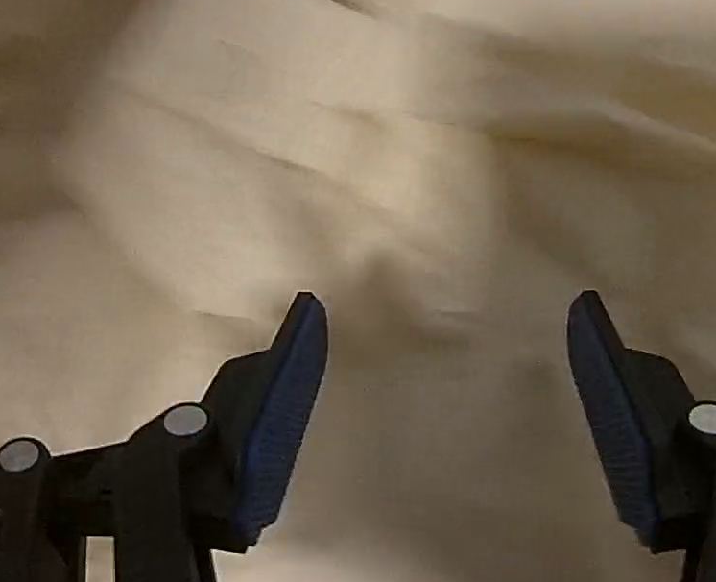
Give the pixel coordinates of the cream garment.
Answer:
(537, 78)

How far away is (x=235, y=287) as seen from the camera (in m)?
0.138

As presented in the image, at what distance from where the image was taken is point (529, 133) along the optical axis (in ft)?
0.451

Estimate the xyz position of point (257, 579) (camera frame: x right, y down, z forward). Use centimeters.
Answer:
(-2.2, 6.1, 11.2)

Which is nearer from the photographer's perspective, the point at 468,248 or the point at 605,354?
the point at 605,354

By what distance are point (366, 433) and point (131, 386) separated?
5.8 cm

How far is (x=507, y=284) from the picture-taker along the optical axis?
4.99 inches

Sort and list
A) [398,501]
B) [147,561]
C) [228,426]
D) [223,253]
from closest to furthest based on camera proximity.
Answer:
1. [147,561]
2. [228,426]
3. [398,501]
4. [223,253]

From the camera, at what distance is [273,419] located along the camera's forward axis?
0.090 m

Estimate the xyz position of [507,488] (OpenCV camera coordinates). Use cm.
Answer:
(2.8, 4.0, 11.0)

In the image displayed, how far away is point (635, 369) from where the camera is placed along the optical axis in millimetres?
87

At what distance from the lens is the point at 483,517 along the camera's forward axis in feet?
0.357

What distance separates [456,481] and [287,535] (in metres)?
0.036

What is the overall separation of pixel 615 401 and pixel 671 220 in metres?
0.059

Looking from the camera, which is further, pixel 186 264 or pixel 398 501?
pixel 186 264

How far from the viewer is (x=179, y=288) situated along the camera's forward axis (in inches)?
5.57

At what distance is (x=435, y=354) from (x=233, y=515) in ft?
0.209

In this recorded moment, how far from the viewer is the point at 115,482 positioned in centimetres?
7.3
